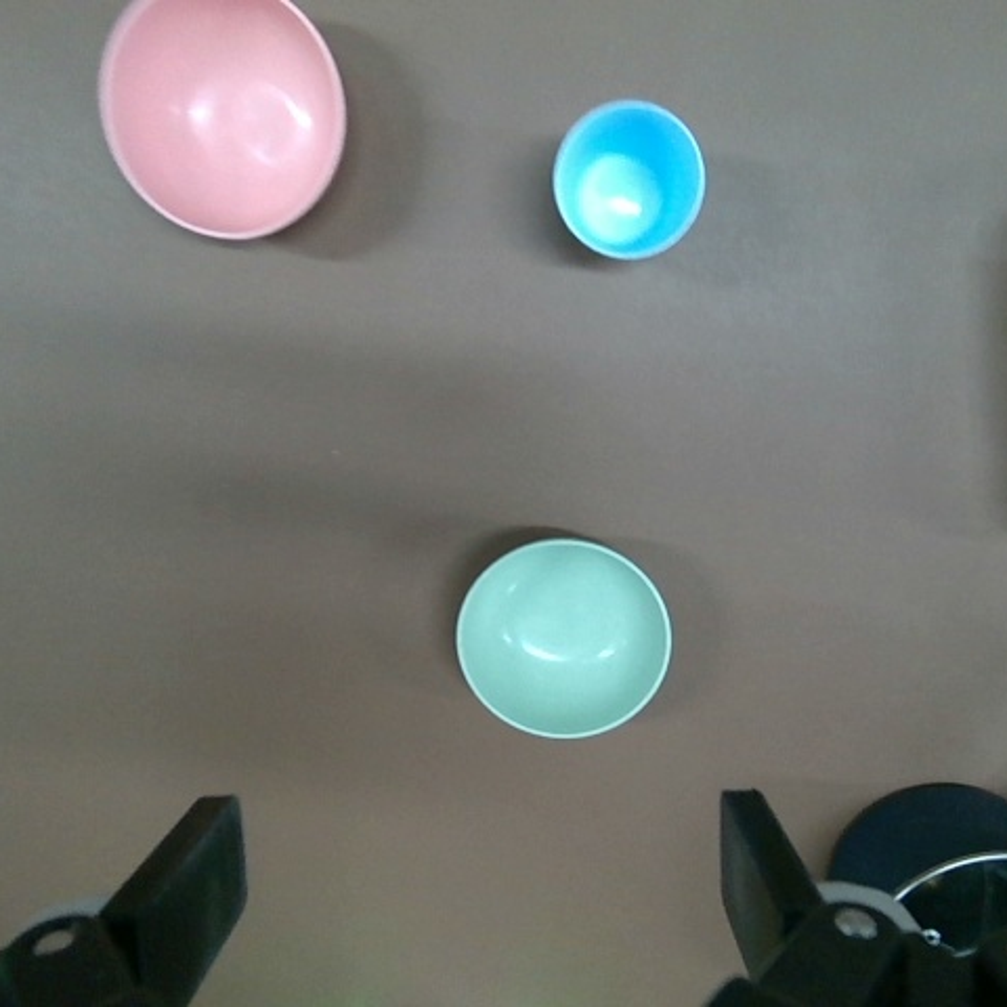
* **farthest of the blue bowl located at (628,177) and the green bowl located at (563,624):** the green bowl
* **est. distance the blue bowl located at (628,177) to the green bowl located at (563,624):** 28.8 centimeters
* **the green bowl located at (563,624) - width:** 13.6 centimeters
